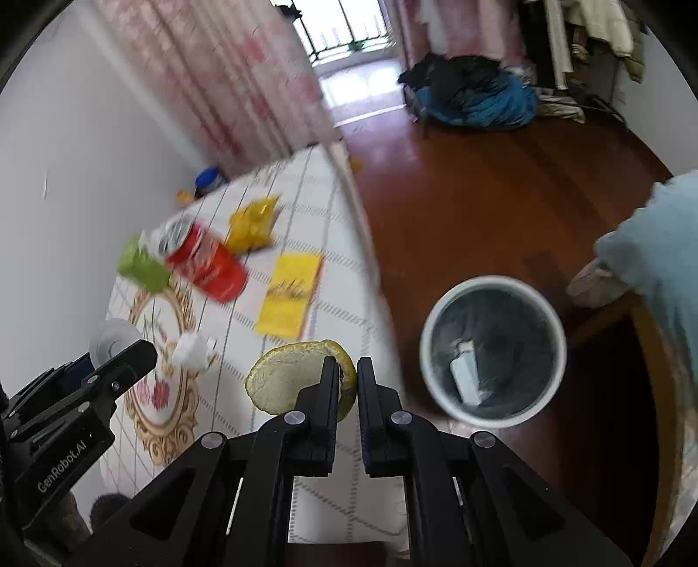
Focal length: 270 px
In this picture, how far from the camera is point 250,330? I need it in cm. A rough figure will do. 29 cm
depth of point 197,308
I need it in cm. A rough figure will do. 34 cm
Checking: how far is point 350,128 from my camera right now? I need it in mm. 1194 mm
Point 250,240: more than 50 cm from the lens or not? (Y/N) N
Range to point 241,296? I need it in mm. 318 mm
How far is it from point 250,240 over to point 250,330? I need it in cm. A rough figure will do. 11 cm
